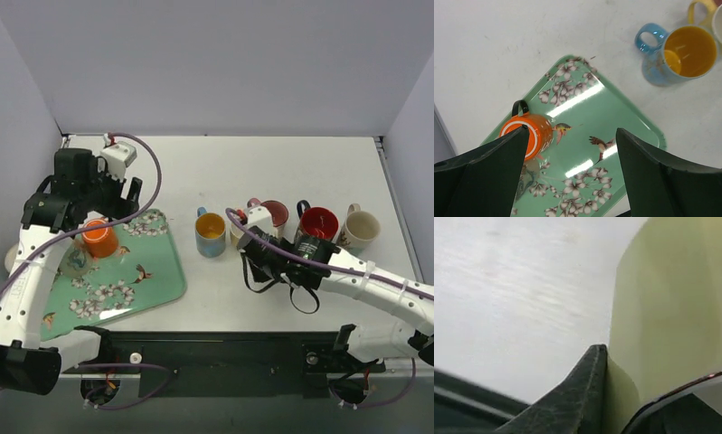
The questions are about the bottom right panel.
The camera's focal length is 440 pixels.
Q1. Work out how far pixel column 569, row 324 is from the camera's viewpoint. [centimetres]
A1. Roughly 31 centimetres from the viewpoint.

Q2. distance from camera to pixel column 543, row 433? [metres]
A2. I'd estimate 0.08 metres.

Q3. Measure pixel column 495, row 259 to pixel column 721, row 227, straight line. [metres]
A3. roughly 0.19 metres

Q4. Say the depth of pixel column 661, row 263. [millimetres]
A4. 138 millimetres.

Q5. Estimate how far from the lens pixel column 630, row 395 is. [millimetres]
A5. Around 105 millimetres.

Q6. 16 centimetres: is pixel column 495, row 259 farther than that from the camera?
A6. yes

